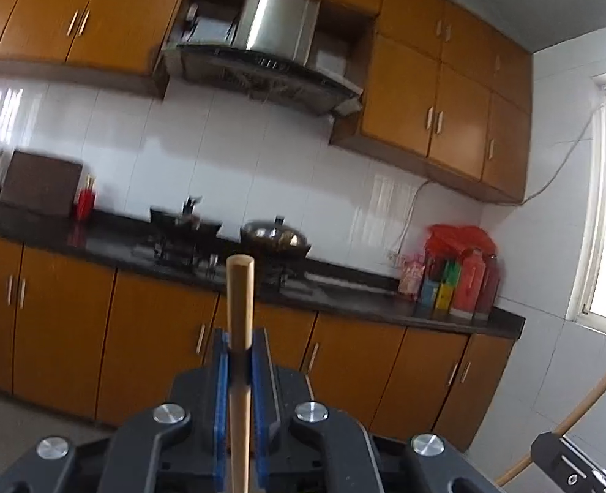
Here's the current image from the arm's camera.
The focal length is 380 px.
how far away is the surface at <325, 51> from the camera in this shot
Give it in m. Reply in plain English.
Answer: The surface at <325, 51> has a depth from the camera of 1.92m.
Which one is deeper in the image, the surface at <303, 65> or the surface at <233, 82>? Reply in plain English.
Answer: Of the surface at <233, 82> and the surface at <303, 65>, the one sitting further away is the surface at <233, 82>.
how far is it the surface at <160, 264> to the surface at <325, 51>
Give it in m. Reply in plain English.
Answer: The surface at <160, 264> and the surface at <325, 51> sit about 1.47m from each other.
From where the camera sits, does the surface at <160, 264> lie nearer than the surface at <60, 446>?
Answer: no
